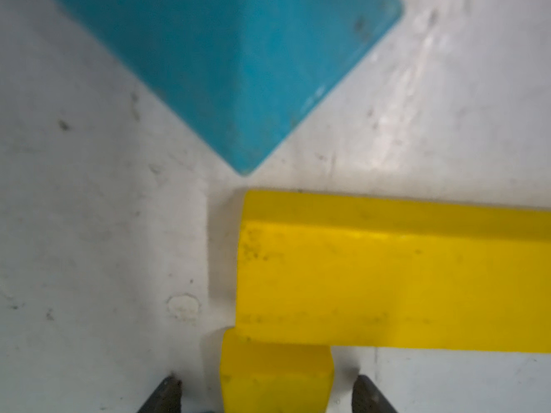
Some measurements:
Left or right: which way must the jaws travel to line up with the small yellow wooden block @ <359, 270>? right
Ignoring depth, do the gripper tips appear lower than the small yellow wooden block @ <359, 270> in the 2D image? yes
